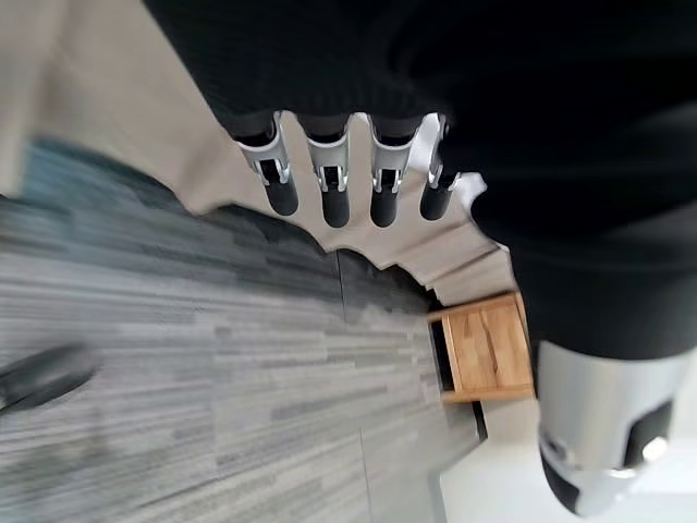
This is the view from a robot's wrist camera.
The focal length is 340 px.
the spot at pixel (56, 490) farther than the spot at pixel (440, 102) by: 39.3 centimetres.
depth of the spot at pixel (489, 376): 126.6 centimetres.
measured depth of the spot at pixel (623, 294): 7.1 centimetres.
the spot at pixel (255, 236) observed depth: 82.5 centimetres.
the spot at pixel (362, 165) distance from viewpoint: 48.9 centimetres.
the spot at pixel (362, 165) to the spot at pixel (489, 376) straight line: 105.5 centimetres.
